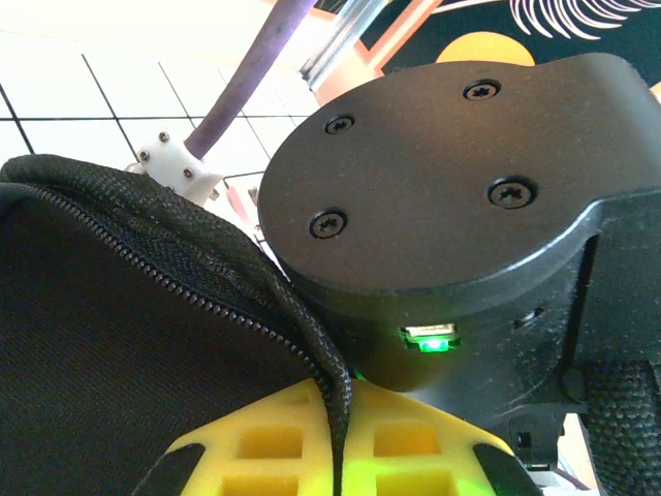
**What depth does the camera see pixel 472,401 at? Give it in cm.**
9 cm

**Estimate the distance from the camera to pixel 554,105. Give it in cm.**
7 cm

**Along the viewing direction, how far away is pixel 253,36? Give it in cm.**
68 cm

**Give the depth of pixel 216,459 relative to the camera. Give it in cm.**
6 cm

**Estimate depth: pixel 253,292. Give it in cm.**
8 cm

**How far away does pixel 506,20 sit from the point where this was shot? Give it in cm.**
63 cm

**i need the depth for pixel 512,165
Give it in cm.**
6 cm

